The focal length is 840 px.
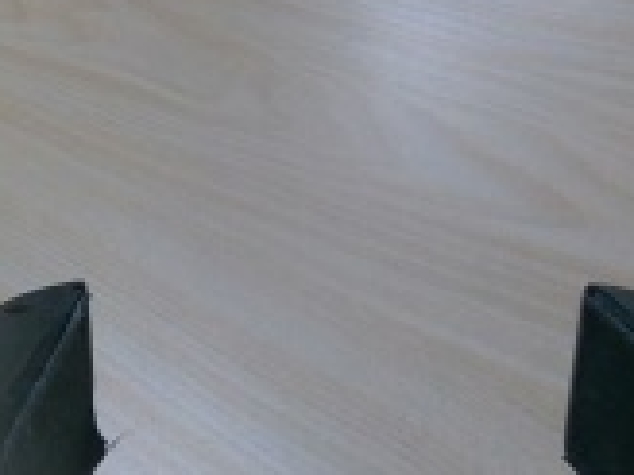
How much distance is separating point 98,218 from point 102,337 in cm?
4.7

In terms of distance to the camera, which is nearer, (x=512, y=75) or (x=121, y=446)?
(x=121, y=446)

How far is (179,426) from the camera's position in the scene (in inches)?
7.52

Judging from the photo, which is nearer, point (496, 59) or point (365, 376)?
point (365, 376)

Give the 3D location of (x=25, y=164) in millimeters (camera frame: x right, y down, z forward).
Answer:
(-97, -24, 273)

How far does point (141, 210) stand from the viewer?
0.248 metres

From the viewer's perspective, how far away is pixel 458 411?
185 mm

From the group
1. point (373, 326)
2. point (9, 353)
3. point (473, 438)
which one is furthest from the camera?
point (373, 326)

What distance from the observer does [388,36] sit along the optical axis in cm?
29.2

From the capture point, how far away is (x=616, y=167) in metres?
0.232

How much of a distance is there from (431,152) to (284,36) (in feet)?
0.278

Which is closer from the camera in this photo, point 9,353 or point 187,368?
point 9,353

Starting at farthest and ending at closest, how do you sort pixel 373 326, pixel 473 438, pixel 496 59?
pixel 496 59 → pixel 373 326 → pixel 473 438

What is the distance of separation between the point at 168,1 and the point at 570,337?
215mm

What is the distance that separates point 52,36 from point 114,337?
164 mm

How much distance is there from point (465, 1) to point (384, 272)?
12.8cm

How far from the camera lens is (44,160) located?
0.894ft

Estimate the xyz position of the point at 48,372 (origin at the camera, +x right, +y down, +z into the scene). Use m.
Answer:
(-0.027, 0.013, 0.081)

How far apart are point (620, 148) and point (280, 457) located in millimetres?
128

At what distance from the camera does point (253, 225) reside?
9.30 inches

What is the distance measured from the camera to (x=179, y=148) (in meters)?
0.266

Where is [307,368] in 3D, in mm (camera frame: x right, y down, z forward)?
(-3, 31, 198)

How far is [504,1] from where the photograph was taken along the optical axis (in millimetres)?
296
